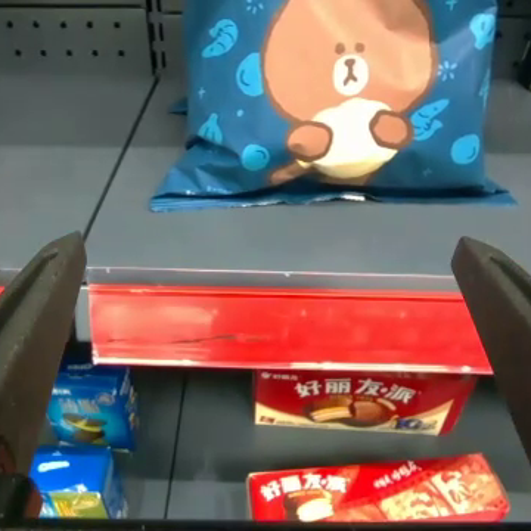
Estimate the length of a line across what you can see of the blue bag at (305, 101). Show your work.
True size ≈ 17.0 cm
Opposite edges: (188, 105), (486, 97)
Size in pixels = √((486 − 188)² + (105 − 97)²) = 298 px
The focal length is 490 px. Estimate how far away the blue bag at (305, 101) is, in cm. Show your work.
Depth = focal length × true size / size in pixels = 490 × 17.0 / 298 = 28.0 cm
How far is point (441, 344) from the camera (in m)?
0.249
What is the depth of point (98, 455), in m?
0.491
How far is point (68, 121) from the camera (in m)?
0.384
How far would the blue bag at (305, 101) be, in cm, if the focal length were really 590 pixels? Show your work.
Depth = focal length × true size / size in pixels = 590 × 17.0 / 298 = 33.7 cm
